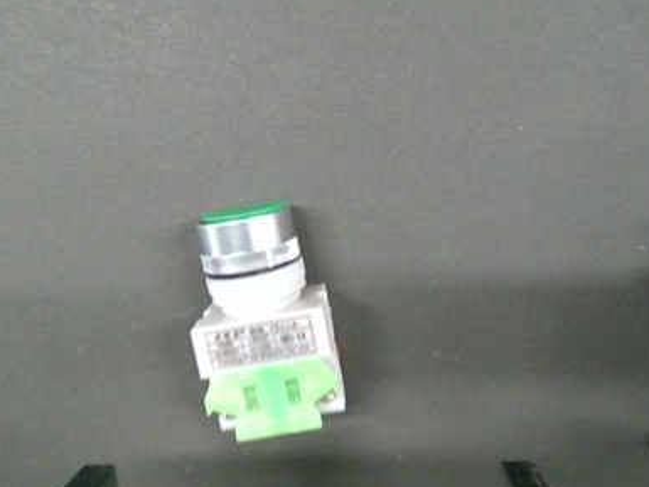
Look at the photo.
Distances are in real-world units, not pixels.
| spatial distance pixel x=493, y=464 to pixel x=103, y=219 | 14.6 centimeters |
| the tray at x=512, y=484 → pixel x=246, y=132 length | no tray in view |
